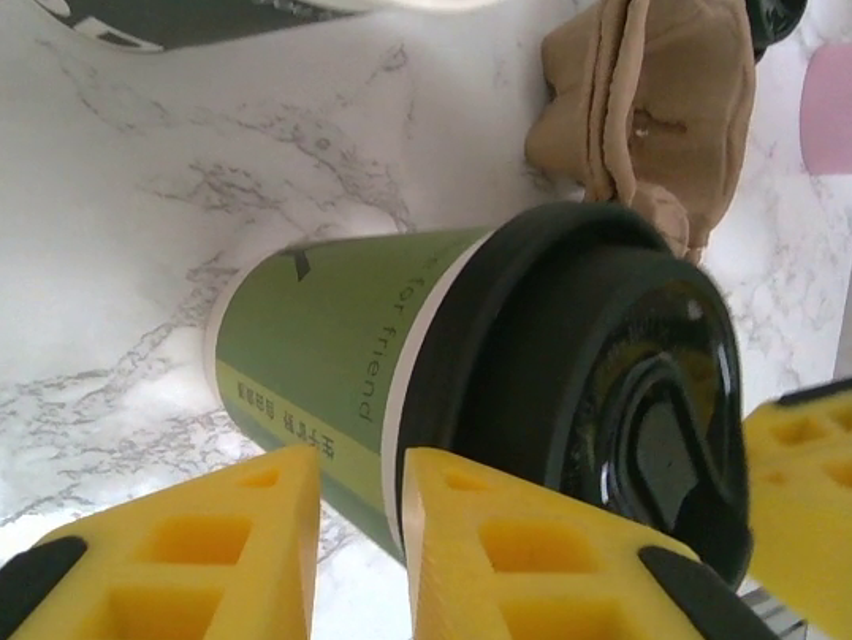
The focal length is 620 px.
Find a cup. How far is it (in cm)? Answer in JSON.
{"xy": [545, 347], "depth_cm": 10.0}
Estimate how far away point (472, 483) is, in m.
0.080
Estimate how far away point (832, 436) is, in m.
0.136
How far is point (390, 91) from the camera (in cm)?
22.1
